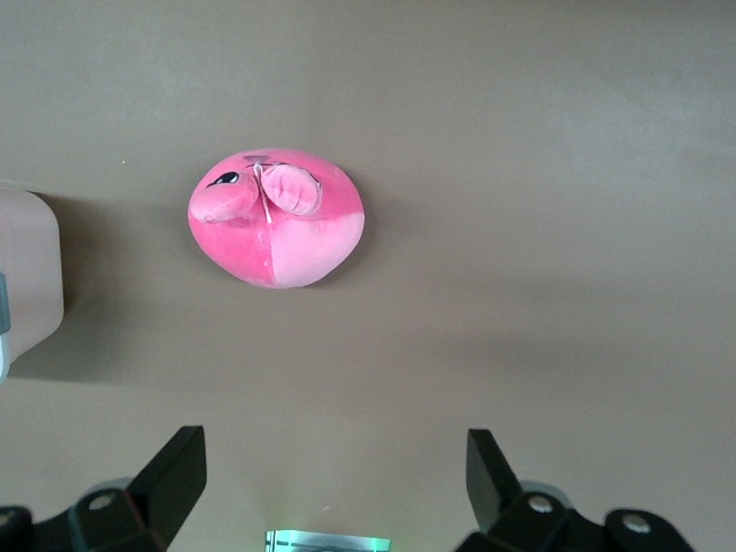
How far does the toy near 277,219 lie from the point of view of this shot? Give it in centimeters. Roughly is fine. 42
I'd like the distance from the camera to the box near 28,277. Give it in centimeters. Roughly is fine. 48
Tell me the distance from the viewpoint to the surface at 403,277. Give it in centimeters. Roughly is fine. 58
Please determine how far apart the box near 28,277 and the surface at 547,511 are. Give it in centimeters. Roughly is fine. 57
